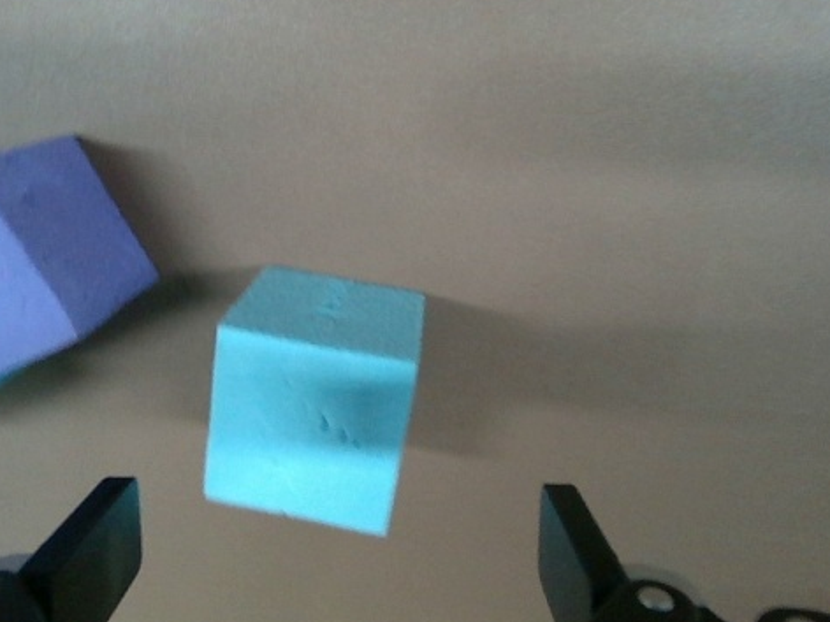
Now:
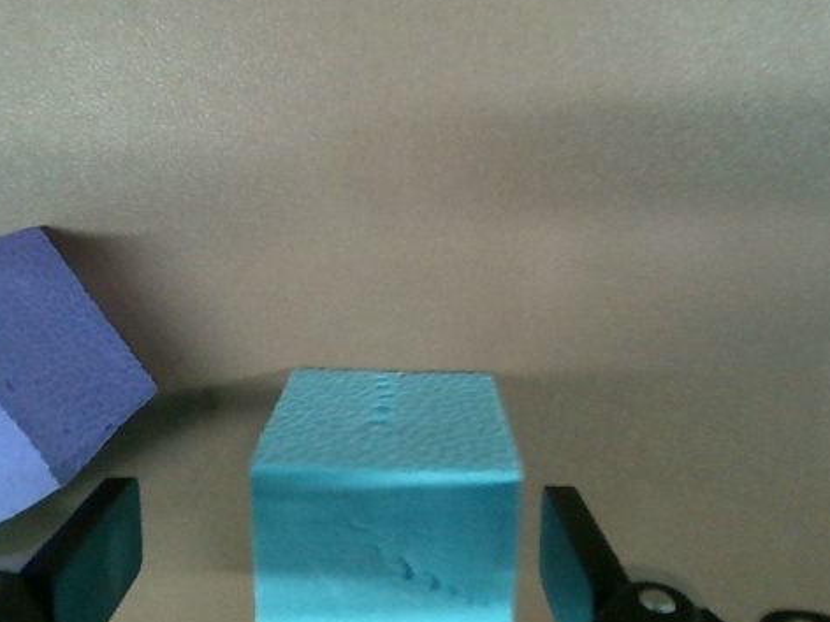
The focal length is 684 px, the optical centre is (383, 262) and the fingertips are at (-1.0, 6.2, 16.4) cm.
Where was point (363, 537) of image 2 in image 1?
[295, 394]
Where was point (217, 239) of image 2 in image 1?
[216, 160]
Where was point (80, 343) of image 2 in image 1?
[99, 232]
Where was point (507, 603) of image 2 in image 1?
[394, 458]
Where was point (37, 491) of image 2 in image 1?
[62, 340]
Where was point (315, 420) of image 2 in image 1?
[274, 305]
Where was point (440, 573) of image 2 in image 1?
[348, 429]
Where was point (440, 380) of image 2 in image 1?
[381, 292]
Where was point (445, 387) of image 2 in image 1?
[383, 297]
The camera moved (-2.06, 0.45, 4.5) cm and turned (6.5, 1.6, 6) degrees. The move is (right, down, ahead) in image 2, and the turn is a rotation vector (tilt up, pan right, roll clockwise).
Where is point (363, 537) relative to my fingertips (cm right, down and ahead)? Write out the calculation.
Same point in image 1: (295, 394)
Lens distortion: small
With the camera's turn undone = (295, 394) rotated by (-6.5, -1.6, -6) degrees = (292, 487)
Parallax in x = 292 - 363 = -71 px
Pixels from centre = 292 - 383 = -91 px
Depth = (focal length * move right - pixels from centre * move ahead) / parallax = (684 * (-2.06) - (-91) * 4.5) / (-71) = (-1409.04 - (-409.5)) / (-71) = -999.54 / (-71) = 14.1 cm
Right of the camera = (x - centre x) * depth / focal length = (363 - 383) * 14.1 / 684 = -0.4 cm
Down from the camera = (y - centre y) * depth / focal length = (537 - 262) * 14.1 / 684 = 5.7 cm
From the fingertips = (right, down, depth) - fingertips = (-0.4, 5.7, 14.1) - (-1.0, 6.2, 16.4) = (0.6, -0.5, -2.3) cm
Between the fingers? yes
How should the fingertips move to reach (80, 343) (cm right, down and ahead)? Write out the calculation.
Same point in image 1: (99, 232)
Lens distortion: small
With the camera's turn undone = (99, 232) rotated by (-6.5, -1.6, -6) degrees = (78, 341)
Parallax in x = 78 - 80 = -2 px, too small to triangulate
Depth ~ 18.0 cm
Right of the camera = (x - centre x) * depth / focal length = (80 - 383) * 18.0 / 684 = -8.0 cm
Down from the camera = (y - centre y) * depth / focal length = (343 - 262) * 18.0 / 684 = 2.1 cm
From the fingertips = (right, down, depth) - fingertips = (-8.0, 2.1, 18.0) - (-1.0, 6.2, 16.4) = (-7.0, -4.1, 1.6) cm
Between the fingers? no
